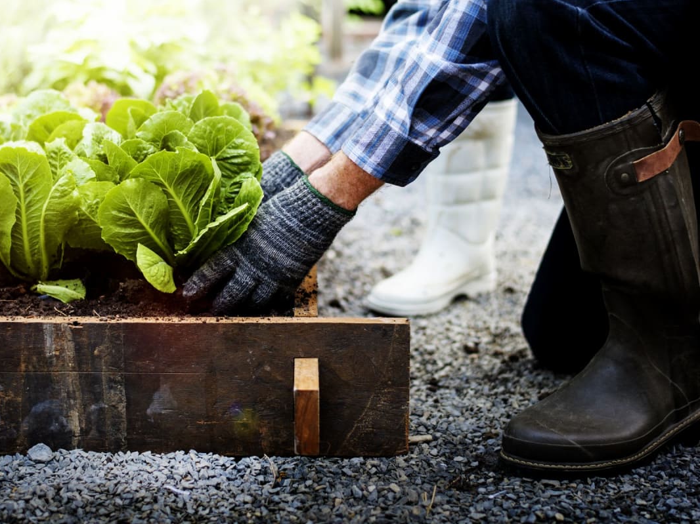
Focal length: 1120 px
The width across the gray knitted glove near column 270, row 252 works out to 0.3 feet.
In reality, the lettuce plant near column 180, row 185 is 0.7 feet wide.
Taking its longest dimension, the white rubber boot near column 456, row 220 measures about 1.3 feet.
